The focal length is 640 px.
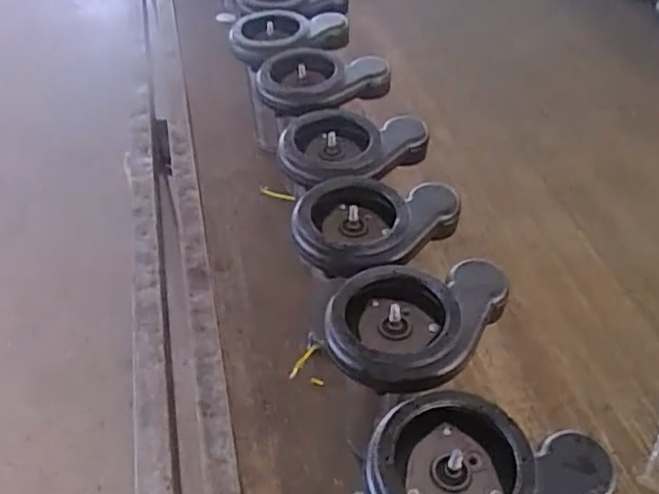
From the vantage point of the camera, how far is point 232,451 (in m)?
0.664

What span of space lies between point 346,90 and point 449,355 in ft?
1.452

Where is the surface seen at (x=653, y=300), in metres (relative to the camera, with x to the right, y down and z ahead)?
(0.407, 0.068, 0.800)

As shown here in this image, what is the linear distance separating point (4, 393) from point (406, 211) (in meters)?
1.440

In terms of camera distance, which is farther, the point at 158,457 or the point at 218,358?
the point at 218,358

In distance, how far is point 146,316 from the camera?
815 millimetres

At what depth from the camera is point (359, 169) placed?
2.279ft

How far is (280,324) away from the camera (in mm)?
758

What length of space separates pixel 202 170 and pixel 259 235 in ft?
0.816

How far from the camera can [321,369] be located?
0.722 metres

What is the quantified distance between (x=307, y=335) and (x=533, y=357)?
0.258 metres

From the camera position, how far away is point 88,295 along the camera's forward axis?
72.34 inches

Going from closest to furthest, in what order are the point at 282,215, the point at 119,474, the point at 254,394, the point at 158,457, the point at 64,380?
the point at 158,457, the point at 254,394, the point at 282,215, the point at 119,474, the point at 64,380

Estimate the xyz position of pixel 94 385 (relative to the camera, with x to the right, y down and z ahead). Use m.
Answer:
(-0.575, 0.339, 1.596)

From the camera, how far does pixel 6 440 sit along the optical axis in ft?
5.120

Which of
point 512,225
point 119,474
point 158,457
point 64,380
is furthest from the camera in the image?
point 64,380

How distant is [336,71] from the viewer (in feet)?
2.702

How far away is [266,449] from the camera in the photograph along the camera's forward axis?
2.168 ft

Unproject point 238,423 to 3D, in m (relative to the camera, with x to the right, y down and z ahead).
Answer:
(-0.097, 0.188, 0.689)

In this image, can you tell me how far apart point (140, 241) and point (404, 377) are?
508 millimetres

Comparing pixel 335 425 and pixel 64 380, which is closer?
pixel 335 425

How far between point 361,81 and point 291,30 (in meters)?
0.189
